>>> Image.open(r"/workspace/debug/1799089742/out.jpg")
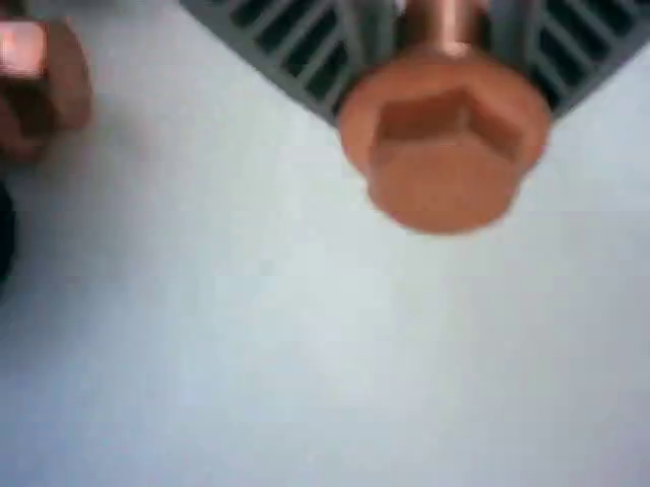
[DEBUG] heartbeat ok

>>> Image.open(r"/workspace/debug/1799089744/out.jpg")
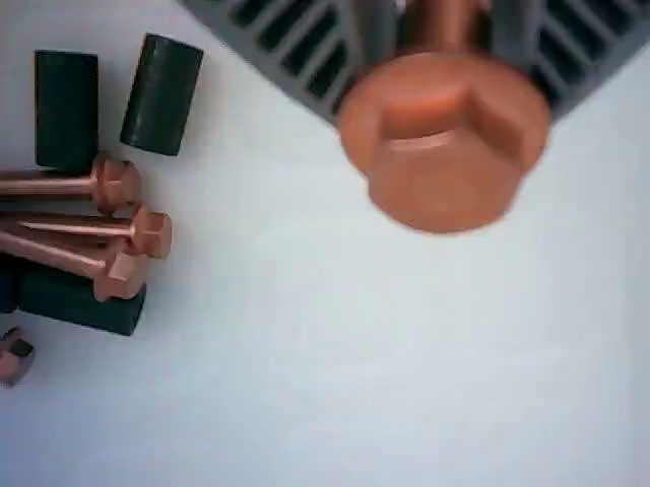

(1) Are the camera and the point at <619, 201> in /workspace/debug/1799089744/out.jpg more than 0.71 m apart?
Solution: no
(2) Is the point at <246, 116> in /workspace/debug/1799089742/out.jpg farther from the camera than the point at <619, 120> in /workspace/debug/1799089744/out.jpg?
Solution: no
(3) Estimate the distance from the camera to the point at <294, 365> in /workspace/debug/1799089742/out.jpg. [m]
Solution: 0.163
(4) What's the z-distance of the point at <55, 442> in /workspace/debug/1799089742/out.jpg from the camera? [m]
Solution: 0.189
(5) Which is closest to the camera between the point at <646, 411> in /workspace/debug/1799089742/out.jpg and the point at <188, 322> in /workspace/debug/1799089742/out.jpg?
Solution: point at <188, 322> in /workspace/debug/1799089742/out.jpg
